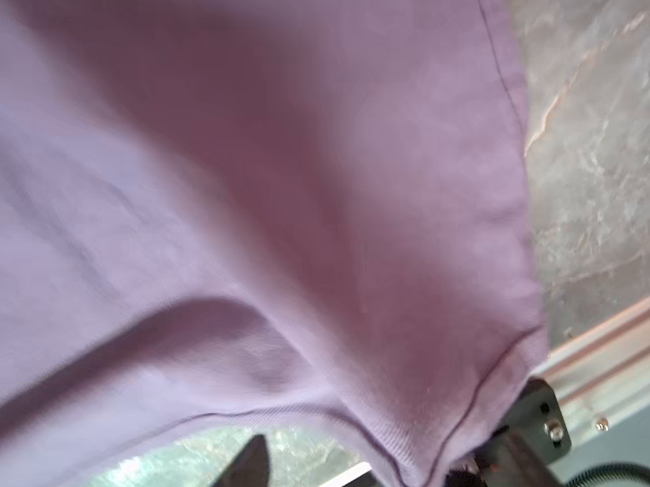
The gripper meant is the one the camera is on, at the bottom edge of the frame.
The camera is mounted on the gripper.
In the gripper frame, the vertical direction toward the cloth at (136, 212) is up.
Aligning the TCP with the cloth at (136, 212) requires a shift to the left.
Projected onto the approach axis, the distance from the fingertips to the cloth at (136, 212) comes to 96 mm.
